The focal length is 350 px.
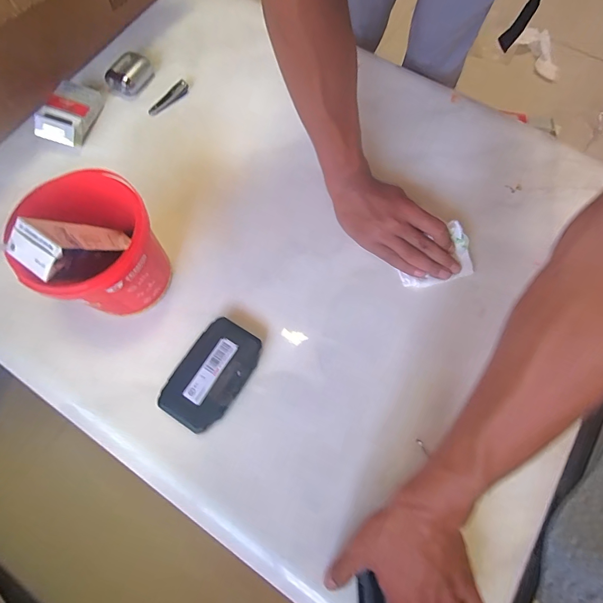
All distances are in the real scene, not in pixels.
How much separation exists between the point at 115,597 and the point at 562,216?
1.067 metres

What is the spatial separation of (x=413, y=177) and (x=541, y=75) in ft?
3.612

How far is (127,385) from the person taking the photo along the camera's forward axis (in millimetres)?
408

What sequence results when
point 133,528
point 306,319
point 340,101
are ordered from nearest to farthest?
1. point 340,101
2. point 306,319
3. point 133,528

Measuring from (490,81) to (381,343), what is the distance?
1.314m

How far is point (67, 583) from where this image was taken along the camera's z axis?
0.710 meters

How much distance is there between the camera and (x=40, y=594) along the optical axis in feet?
2.275

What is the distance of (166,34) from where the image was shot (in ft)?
1.970

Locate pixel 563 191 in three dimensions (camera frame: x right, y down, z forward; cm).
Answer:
(37.1, -15.6, 49.9)

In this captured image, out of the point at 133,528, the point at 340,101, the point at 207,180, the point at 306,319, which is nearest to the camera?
the point at 340,101

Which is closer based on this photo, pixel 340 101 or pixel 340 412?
pixel 340 101

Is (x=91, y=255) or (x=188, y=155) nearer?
(x=91, y=255)

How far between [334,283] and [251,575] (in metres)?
0.737

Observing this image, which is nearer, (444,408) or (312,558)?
(312,558)

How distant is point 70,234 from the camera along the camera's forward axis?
375mm

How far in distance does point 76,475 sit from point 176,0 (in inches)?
39.85

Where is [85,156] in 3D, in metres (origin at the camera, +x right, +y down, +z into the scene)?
(-0.322, -0.216, 0.526)

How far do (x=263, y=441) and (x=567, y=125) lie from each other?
137.7 centimetres

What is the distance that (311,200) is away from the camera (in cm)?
48.7

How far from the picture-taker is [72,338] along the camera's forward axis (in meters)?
0.426

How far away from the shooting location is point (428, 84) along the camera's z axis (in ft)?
1.849

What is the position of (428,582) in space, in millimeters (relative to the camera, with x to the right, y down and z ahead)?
(107, 236, 297)

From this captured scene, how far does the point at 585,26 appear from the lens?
1.125 metres
